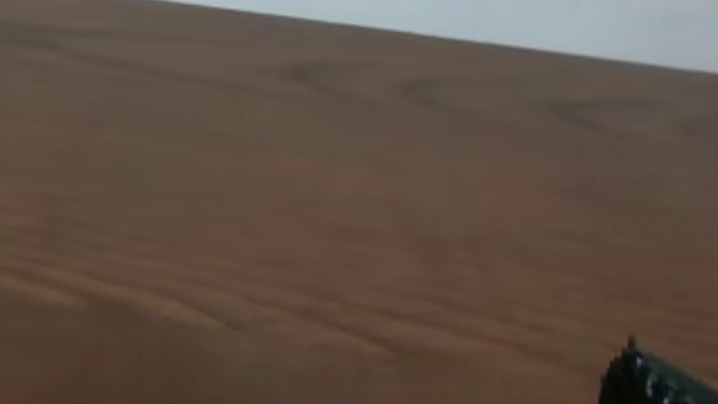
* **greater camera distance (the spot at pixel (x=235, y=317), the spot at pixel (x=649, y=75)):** the spot at pixel (x=649, y=75)
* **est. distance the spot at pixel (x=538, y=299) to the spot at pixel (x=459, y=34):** 30.3 cm
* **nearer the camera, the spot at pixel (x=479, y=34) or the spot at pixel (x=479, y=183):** the spot at pixel (x=479, y=183)
